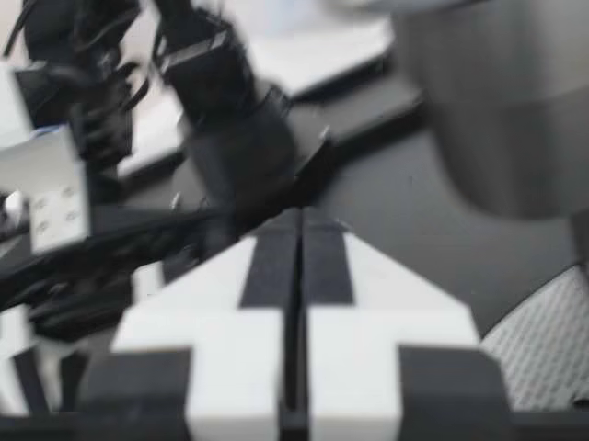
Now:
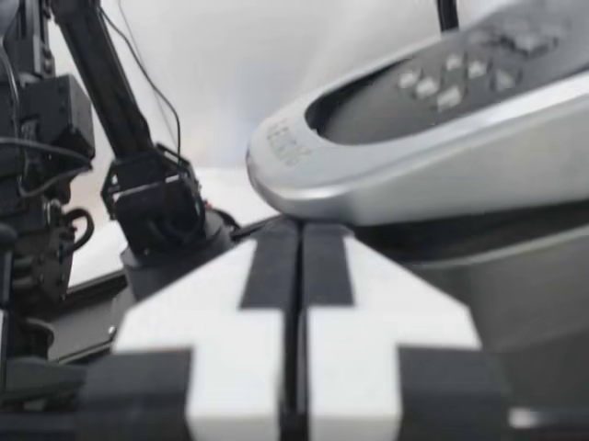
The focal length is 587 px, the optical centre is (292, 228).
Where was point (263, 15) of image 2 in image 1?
out of view
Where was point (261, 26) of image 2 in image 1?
out of view
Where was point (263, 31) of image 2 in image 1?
out of view
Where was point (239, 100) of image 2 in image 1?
out of view
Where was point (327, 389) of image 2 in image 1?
on the gripper
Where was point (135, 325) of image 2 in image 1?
on the gripper
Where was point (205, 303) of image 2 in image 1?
on the gripper
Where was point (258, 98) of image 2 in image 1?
out of view
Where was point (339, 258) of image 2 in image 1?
on the gripper
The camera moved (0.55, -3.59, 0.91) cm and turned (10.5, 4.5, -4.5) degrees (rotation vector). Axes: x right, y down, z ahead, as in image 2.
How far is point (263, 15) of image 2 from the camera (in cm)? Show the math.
Same point in image 1: out of view, so can't triangulate
Estimated depth ≈ 83.0 cm
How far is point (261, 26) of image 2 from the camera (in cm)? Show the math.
Same point in image 1: out of view, so can't triangulate
Estimated depth ≈ 83.8 cm
